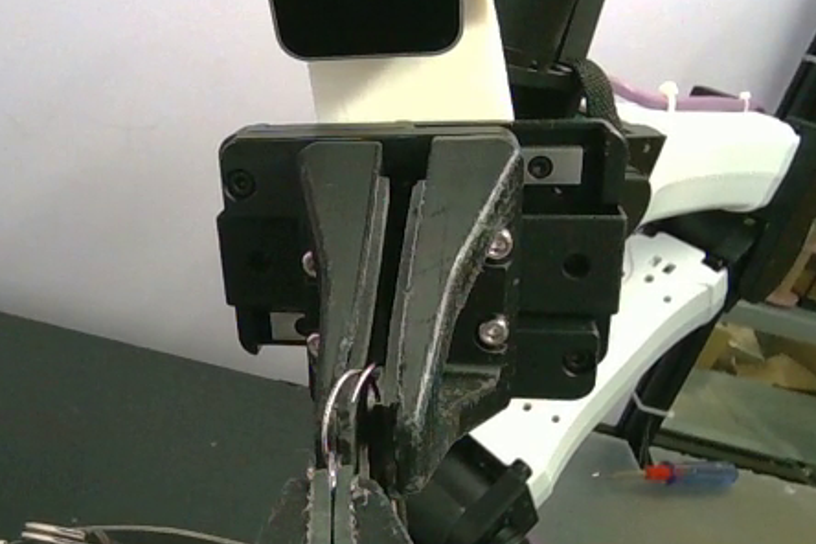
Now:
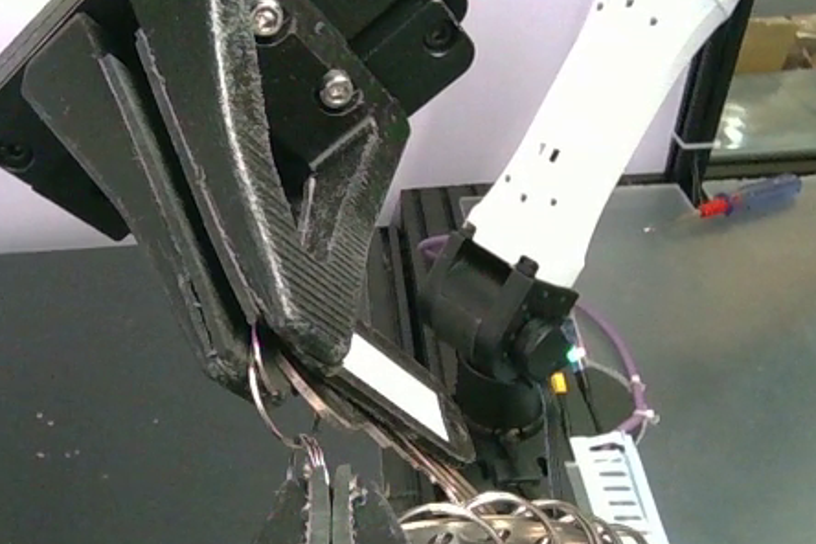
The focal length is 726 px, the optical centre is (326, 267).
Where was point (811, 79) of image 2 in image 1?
[734, 386]
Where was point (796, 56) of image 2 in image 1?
[724, 360]
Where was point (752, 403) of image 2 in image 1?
out of view
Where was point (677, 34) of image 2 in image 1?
[688, 301]
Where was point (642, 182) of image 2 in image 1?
[598, 430]
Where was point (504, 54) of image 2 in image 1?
hidden
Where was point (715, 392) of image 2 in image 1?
out of view
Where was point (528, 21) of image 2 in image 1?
hidden
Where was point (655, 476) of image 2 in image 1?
out of view
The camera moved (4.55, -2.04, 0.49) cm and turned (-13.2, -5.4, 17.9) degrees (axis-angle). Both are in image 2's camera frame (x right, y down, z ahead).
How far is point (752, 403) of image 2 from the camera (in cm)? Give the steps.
In image 1: out of view, so can't triangulate
Depth ≈ 51.9 cm
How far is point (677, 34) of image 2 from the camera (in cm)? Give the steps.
In image 1: (688, 301)
Lens distortion: small
With the camera's turn undone = (688, 301) rotated by (13.2, 5.4, -17.9) degrees = (757, -4)
Parallax in x = 757 − 677 = 80 px
Pixels from centre = 757 − 326 = 431 px
Depth = (focal length × move right − pixels from centre × move ahead) / parallax = (726 × 4.55 − 431 × 0.49) / 80 = (3303.3 − 211.19) / 80 = 3092.11 / 80 = 38.7 cm
